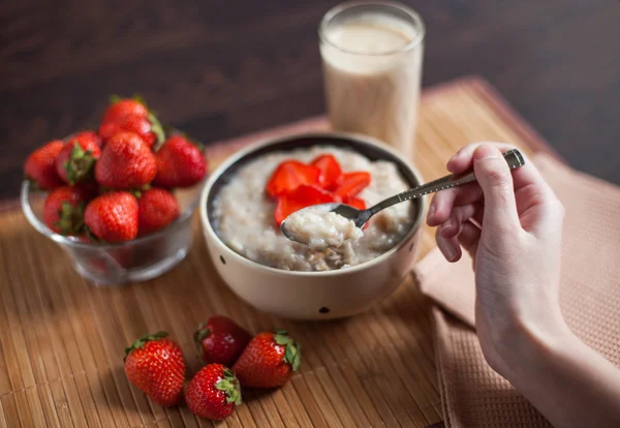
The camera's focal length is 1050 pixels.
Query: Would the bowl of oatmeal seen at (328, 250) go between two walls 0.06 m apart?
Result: no
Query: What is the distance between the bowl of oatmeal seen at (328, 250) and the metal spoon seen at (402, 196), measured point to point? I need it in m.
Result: around 0.058 m
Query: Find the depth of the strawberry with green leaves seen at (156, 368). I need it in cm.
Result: around 62.9 cm
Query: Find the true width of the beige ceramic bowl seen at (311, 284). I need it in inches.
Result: around 5.2 in
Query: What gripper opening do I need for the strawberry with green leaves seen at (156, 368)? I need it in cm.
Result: around 3.5 cm
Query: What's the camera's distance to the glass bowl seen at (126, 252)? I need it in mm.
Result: around 703 mm
